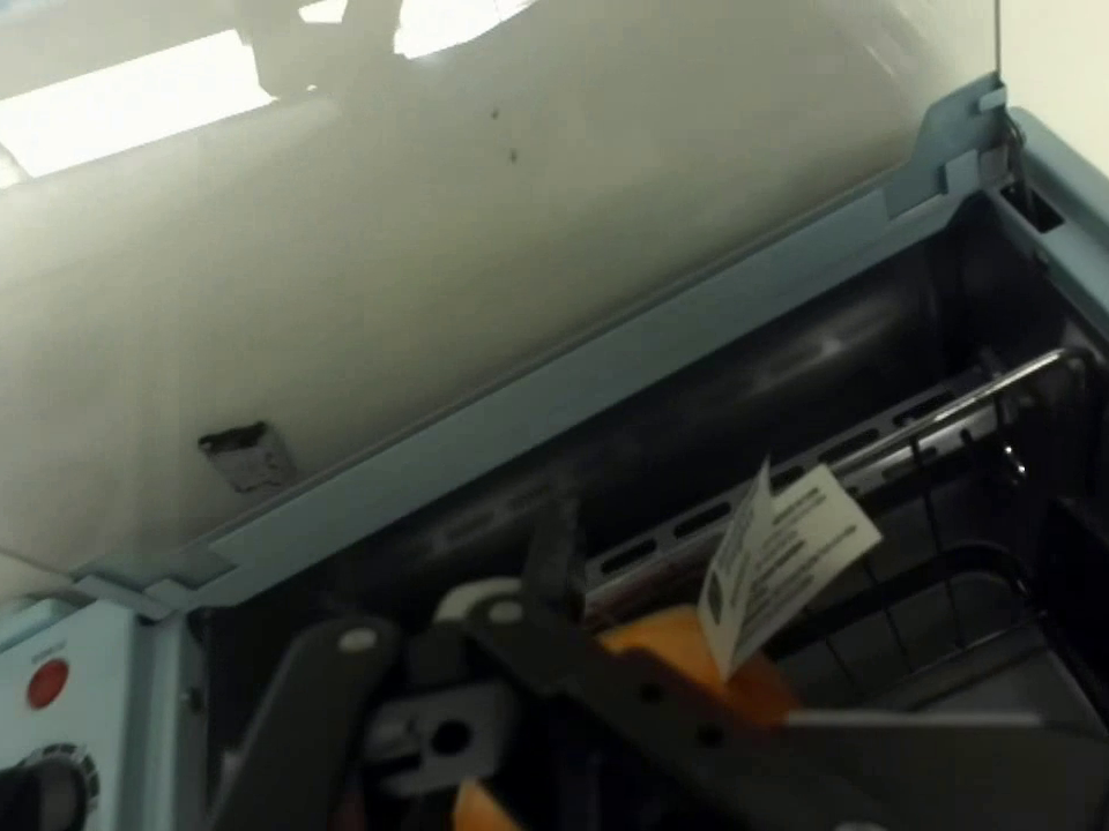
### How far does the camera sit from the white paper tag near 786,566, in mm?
Approximately 168 mm.

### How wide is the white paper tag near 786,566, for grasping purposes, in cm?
It measures about 2.3 cm.

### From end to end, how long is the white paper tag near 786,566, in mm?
Best guess, 41 mm.

